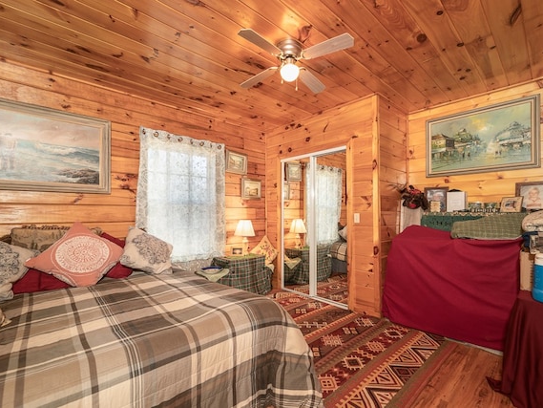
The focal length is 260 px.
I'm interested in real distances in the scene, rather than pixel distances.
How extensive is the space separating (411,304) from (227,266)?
2.06 meters

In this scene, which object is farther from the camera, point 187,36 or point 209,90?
point 209,90

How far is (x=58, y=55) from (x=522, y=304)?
3914mm

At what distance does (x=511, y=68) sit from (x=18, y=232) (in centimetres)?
439

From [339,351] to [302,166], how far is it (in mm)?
2346

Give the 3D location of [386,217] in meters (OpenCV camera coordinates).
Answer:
(1.32, 0.15, 2.95)

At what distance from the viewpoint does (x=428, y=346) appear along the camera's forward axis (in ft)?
7.29

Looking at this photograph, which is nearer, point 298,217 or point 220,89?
point 220,89

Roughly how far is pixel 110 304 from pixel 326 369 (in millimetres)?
1537

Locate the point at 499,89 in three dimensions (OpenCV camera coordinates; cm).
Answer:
(235, -118, 262)

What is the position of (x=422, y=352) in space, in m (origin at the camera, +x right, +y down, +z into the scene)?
(1.26, 1.23, 2.14)

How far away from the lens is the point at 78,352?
0.98m

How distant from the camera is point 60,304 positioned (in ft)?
4.97

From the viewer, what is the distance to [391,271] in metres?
2.71

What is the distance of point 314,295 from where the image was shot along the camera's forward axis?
3528mm

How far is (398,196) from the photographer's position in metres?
3.15

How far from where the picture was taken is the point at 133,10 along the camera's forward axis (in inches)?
68.0

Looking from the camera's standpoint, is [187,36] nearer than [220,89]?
Yes

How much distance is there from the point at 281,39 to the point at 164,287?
6.38 ft

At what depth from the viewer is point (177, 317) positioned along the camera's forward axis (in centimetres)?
127

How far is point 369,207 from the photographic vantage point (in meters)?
2.90

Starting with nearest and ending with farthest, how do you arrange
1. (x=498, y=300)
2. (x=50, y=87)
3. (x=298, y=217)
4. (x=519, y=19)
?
(x=519, y=19) < (x=498, y=300) < (x=50, y=87) < (x=298, y=217)

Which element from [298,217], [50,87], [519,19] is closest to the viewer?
[519,19]
